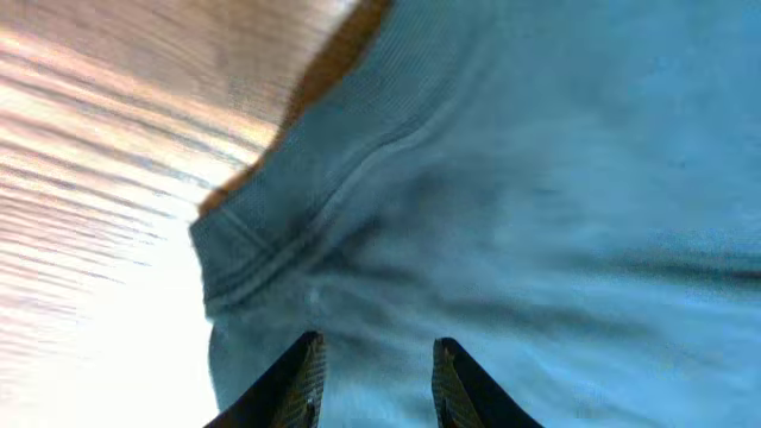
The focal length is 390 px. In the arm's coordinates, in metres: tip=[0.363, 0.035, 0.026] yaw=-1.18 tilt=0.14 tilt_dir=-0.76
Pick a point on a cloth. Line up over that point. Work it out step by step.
Cloth: pixel (501, 202)
Where the gripper would land: (365, 275)
Error right in the image ≈ 0.044 m
Error up in the image ≈ 0.024 m
Image right, in the arm's axes = (cos(yaw), sin(yaw)) = (cos(-1.18), sin(-1.18)) = (0.381, -0.925)
Image up, in the arm's axes = (-sin(yaw), cos(yaw)) = (0.925, 0.381)
Move = error right * image right + error up * image up = 0.044 * (0.381, -0.925) + 0.024 * (0.925, 0.381) = (0.039, -0.032) m
New position = tip + move = (0.363, 0.035) + (0.039, -0.032) = (0.402, 0.003) m
Length of the move = sqrt(0.039^2 + (-0.032)^2) = 0.050 m
Lined up already (within 0.02 m)? 0.050 >= 0.02, so no
